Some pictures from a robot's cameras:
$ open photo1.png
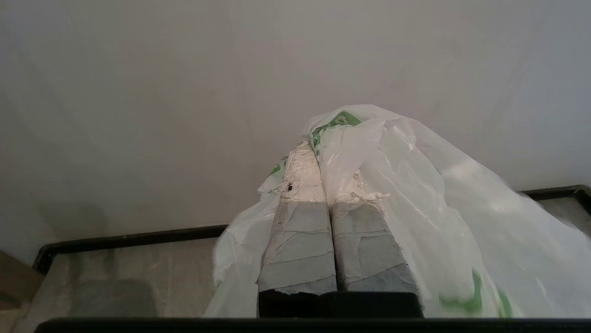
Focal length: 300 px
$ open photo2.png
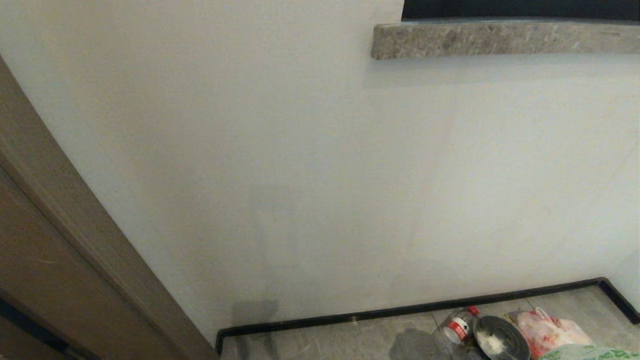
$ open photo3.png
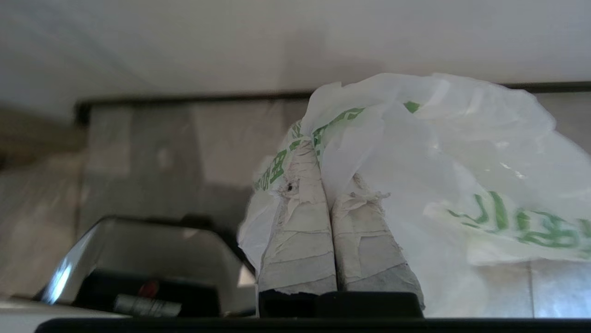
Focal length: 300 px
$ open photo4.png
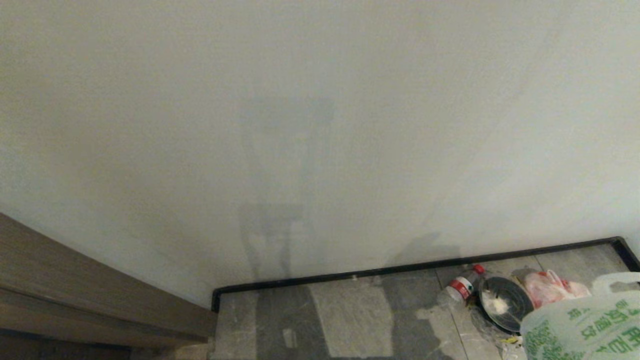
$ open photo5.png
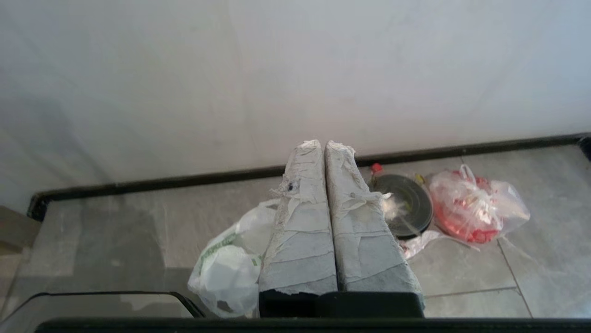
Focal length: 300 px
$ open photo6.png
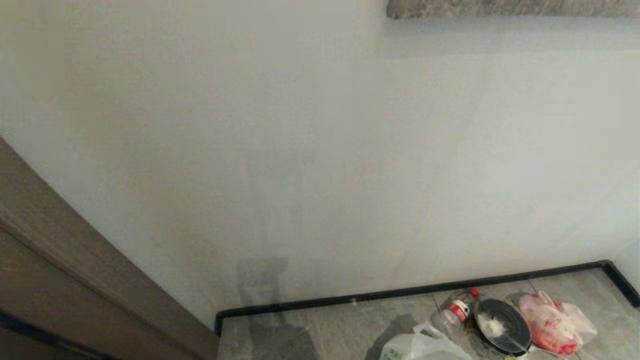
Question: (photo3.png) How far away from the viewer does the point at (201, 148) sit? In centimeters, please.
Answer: 84.7

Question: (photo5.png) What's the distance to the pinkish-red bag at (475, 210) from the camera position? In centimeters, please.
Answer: 70.5

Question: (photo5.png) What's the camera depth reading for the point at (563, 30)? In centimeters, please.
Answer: 54.6

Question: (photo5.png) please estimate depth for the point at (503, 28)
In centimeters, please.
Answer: 52.8

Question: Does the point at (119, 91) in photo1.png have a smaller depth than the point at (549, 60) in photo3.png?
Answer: yes

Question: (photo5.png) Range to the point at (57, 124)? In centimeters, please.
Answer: 61.1

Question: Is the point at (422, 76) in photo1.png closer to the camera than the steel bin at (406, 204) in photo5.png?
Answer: yes

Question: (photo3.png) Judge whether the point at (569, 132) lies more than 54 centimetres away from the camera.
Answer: yes

